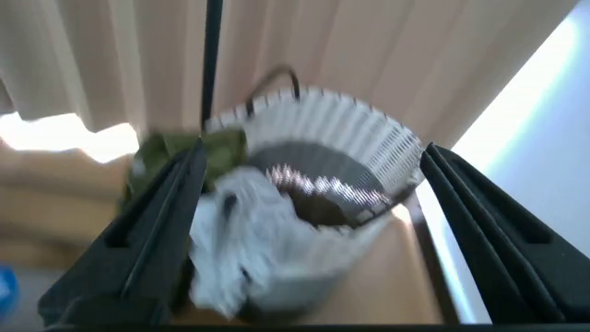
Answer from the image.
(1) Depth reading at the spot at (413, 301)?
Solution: 89.2cm, roughly.
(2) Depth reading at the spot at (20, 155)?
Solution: 86.3cm, roughly.
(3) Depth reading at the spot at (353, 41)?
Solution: 79.1cm, roughly.
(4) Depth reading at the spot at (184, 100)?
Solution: 93.1cm, roughly.
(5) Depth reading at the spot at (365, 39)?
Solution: 77.8cm, roughly.
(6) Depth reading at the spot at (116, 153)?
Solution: 95.1cm, roughly.
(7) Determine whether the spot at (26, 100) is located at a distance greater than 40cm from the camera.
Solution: Yes.
